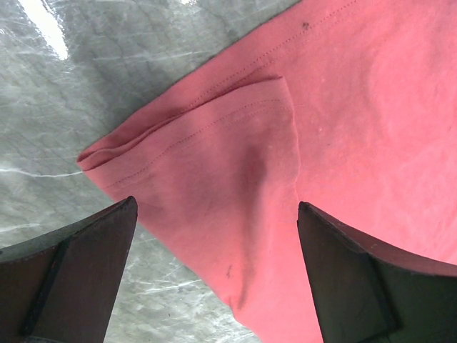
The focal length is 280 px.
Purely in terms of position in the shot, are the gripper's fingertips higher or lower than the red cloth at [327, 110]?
Lower.
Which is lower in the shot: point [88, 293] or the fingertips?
Point [88, 293].
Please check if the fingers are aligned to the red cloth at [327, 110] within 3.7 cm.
No.
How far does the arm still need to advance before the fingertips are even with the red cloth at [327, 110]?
Approx. 3.0 in.
